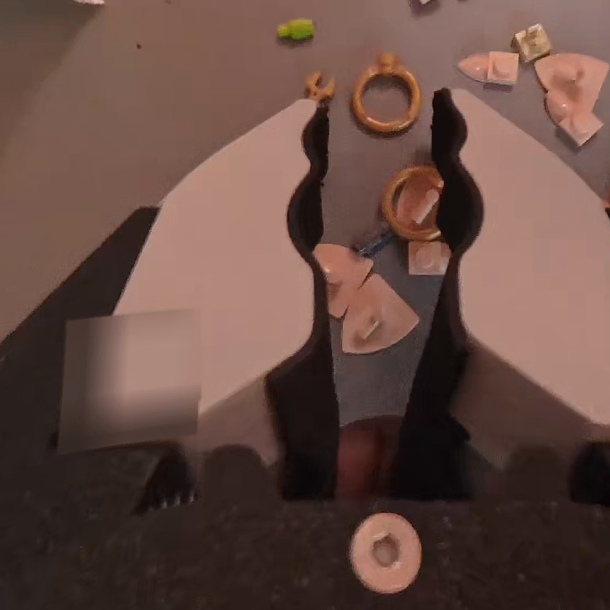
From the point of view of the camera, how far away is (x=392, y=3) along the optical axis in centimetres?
14.6

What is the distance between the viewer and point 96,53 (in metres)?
0.160

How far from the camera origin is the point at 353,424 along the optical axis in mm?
151

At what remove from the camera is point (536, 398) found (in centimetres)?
6.8

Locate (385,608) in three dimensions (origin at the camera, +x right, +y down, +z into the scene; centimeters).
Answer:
(0.7, 2.3, 5.4)

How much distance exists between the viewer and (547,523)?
0.055 meters

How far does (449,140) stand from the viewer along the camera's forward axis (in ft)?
0.360

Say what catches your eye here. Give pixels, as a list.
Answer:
- gold ring (386, 103)

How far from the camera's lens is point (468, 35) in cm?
14.3

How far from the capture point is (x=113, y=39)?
0.523 feet
